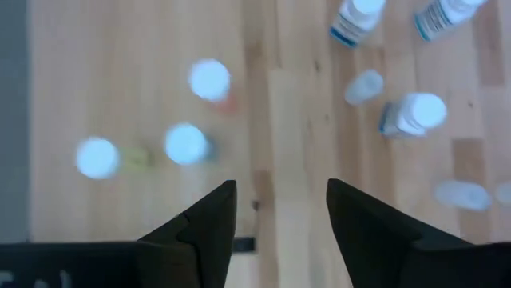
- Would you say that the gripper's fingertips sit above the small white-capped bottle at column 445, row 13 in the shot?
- No
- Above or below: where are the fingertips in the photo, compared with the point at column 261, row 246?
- Above
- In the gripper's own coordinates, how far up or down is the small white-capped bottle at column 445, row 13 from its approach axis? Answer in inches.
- Up by 4.1 in
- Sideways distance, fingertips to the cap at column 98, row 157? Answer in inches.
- Left by 4.5 in
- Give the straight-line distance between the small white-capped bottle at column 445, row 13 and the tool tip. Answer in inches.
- About 14.6 in
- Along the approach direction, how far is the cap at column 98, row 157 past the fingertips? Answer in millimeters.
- About 59 mm
